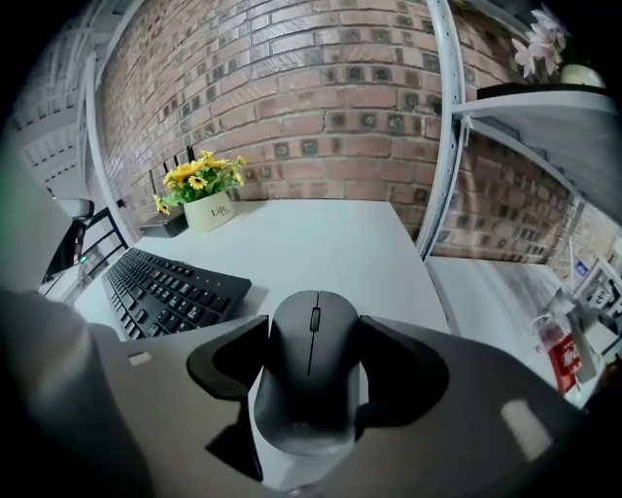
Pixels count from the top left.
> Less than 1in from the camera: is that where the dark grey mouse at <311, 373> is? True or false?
false
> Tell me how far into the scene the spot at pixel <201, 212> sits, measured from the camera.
approx. 11.4in
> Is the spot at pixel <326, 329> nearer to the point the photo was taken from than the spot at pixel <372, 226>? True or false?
true
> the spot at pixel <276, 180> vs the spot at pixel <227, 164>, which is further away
the spot at pixel <276, 180>
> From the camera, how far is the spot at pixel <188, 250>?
approx. 10.0in
